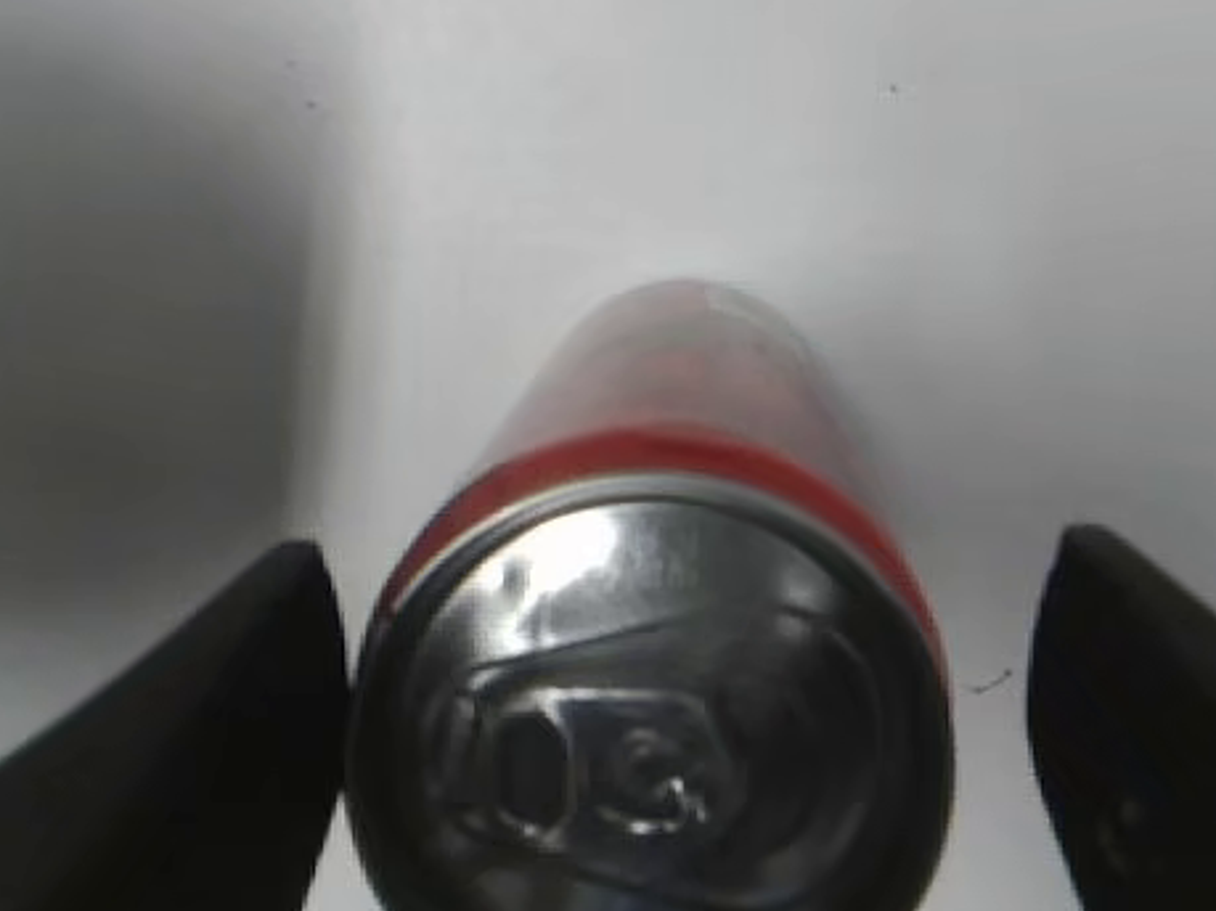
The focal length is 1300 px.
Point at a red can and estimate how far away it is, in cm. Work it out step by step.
Pixel: (647, 766)
Edges: (439, 514), (927, 884)
Size in pixels = sqrt((927 - 439)^2 + (884 - 514)^2) = 612 px
Actual size: about 5.5 cm
Distance = focal length * actual size / size in pixels = 1300 * 5.5 / 612 = 11.7 cm
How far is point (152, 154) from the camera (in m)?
0.250
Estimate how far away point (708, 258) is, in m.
0.252
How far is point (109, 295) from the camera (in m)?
0.254
